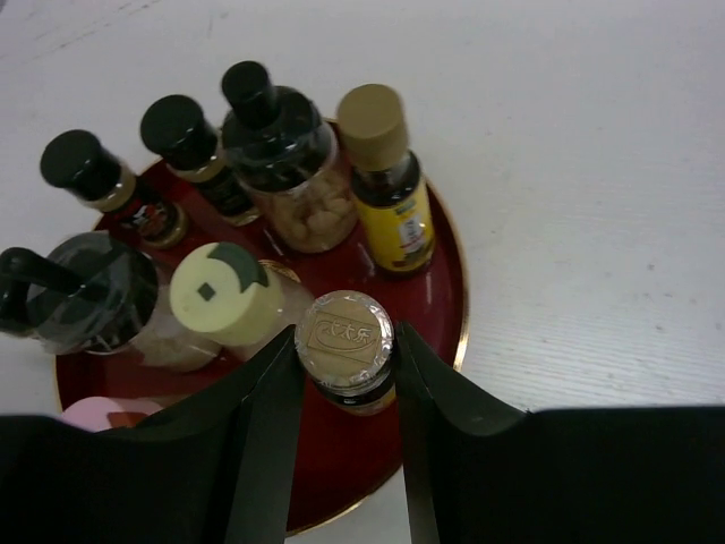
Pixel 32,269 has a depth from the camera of 20.0 cm.
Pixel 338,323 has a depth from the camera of 12.2 cm.
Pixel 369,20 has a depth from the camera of 40.7 cm.
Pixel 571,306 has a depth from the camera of 29.0 cm.
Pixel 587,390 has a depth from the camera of 27.2 cm.
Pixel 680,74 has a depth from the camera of 33.1 cm.
